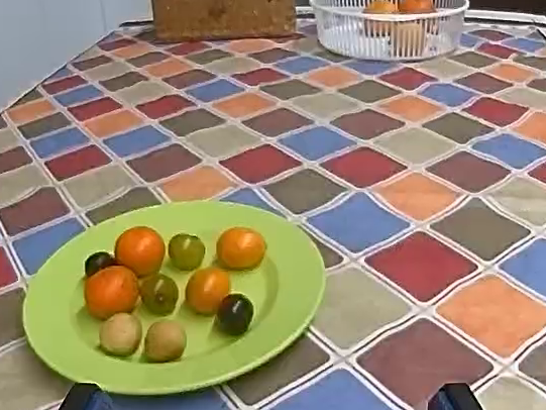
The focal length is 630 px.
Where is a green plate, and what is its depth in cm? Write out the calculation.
Pixel: (286, 288)
Edge pixels: (26, 334), (322, 260)
Apparent size = √((322 - 26)² + (334 - 260)²) = 305 px
Actual size ≈ 21.6 cm
Depth = focal length × actual size / apparent size = 630 × 21.6 / 305 = 44.6 cm
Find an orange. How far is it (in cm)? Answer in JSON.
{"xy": [139, 246], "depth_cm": 46.0}
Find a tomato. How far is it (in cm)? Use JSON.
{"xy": [207, 288], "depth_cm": 42.2}
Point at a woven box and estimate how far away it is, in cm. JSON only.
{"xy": [240, 5], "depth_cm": 103.0}
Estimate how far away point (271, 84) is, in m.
0.84
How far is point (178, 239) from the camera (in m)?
0.47
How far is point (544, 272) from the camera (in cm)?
44.9
